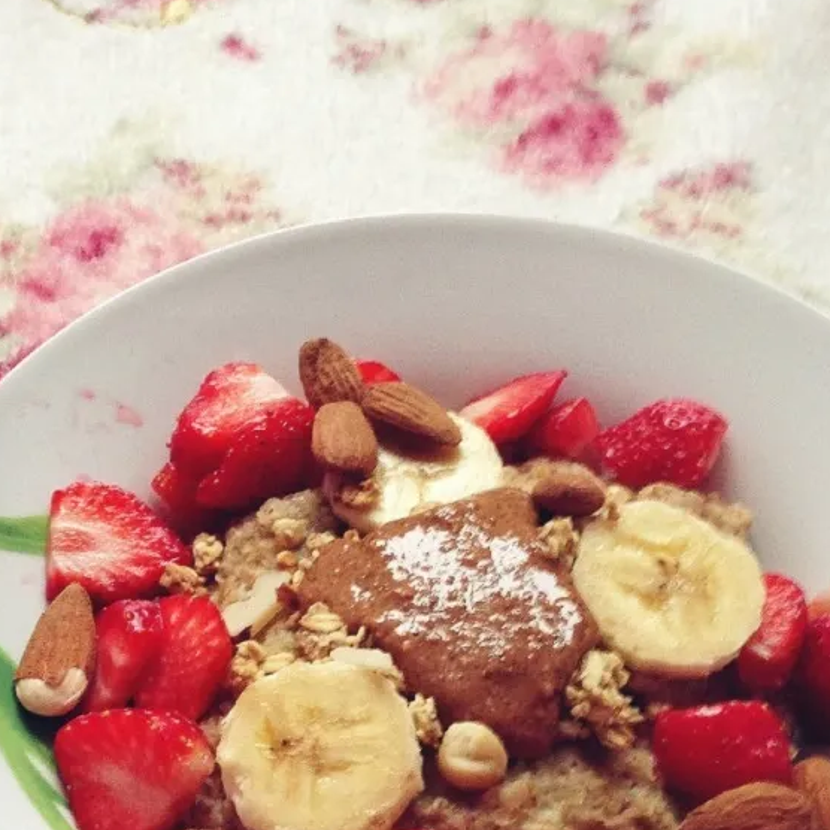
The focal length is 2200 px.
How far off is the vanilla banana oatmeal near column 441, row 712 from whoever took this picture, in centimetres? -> 36.4 centimeters
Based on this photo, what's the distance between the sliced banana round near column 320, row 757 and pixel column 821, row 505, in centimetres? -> 10.2 centimeters
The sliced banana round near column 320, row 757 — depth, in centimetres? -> 35.2 centimeters
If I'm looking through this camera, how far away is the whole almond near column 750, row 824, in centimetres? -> 34.5 centimeters
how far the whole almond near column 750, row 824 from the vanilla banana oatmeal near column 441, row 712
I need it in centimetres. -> 5.3 centimeters
